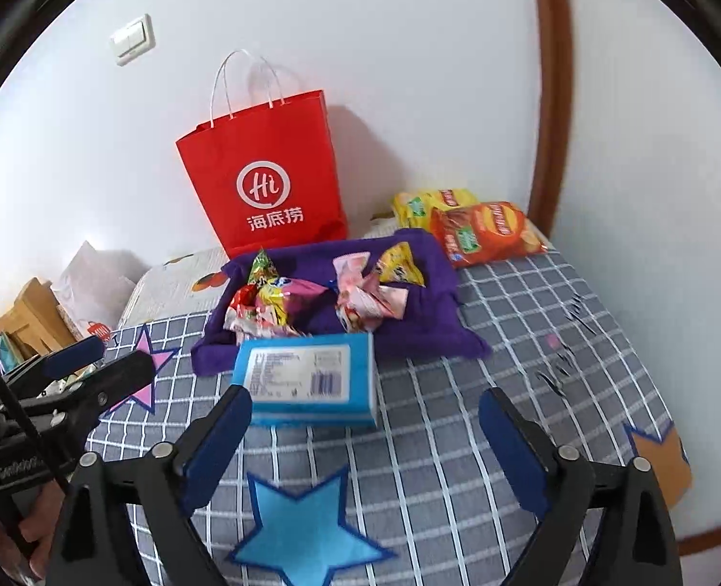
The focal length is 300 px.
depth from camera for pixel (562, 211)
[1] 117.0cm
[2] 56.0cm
2
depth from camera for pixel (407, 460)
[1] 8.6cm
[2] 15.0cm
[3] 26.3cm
3
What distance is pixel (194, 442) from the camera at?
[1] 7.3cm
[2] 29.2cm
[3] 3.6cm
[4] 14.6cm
1
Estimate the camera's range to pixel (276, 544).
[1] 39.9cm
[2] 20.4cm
2
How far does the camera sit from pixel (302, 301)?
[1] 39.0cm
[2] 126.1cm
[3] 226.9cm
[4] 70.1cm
1
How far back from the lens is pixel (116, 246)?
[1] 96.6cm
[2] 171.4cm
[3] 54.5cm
3
